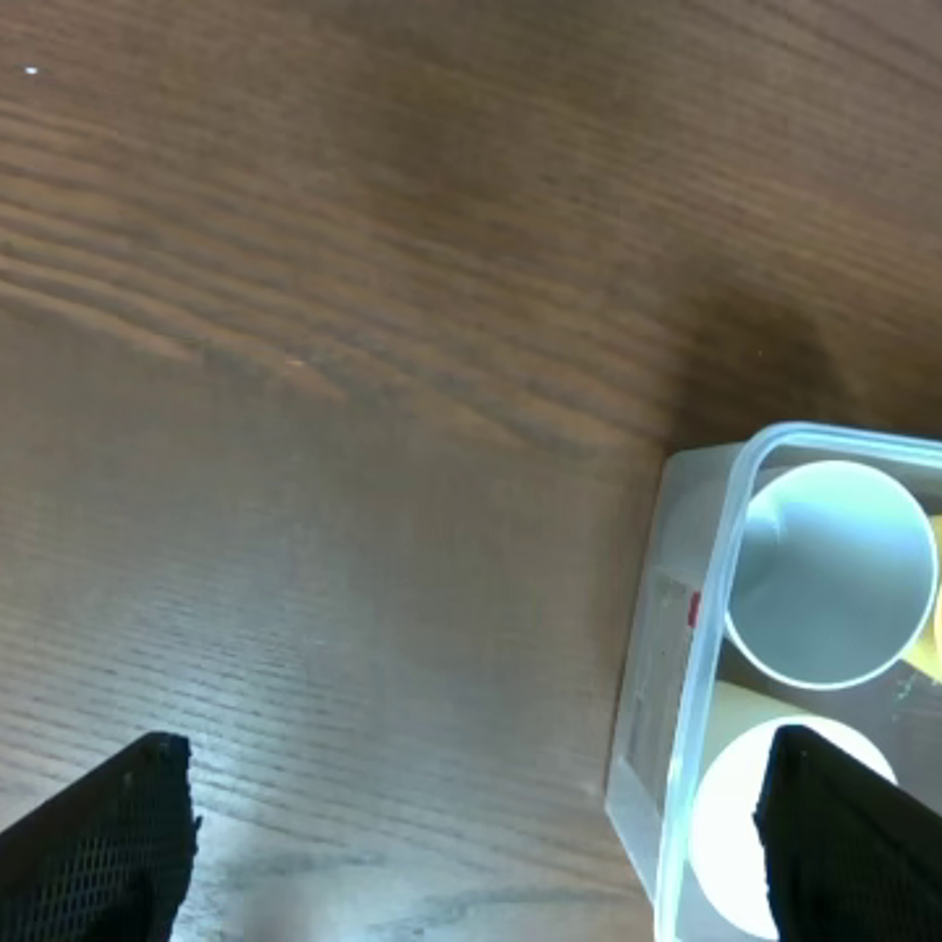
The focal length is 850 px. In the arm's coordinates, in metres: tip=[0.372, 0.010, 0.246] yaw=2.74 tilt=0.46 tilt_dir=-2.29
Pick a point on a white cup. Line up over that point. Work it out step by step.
White cup: at (838, 571)
Going straight down, the gripper lands at: (361, 540)
Gap right in the picture ≈ 0.181 m
Gap up in the picture ≈ -0.008 m
Picture right, in the arm's axes = (cos(yaw), sin(yaw)) = (cos(2.74), sin(2.74)) = (-0.920, 0.391)
Picture up, in the arm's axes = (-sin(yaw), cos(yaw)) = (-0.391, -0.920)
Move = gap right × picture right + gap up × picture up = 0.181 × (-0.920, 0.391) + (-0.008) × (-0.391, -0.920) = (-0.163, 0.078) m
Target = tip + move = (0.372, 0.010) + (-0.163, 0.078) = (0.209, 0.088) m
Length of the move = √((-0.163)² + 0.078²) = 0.181 m
Already lined up (within 0.02 m)? 0.181 ≥ 0.02, so no
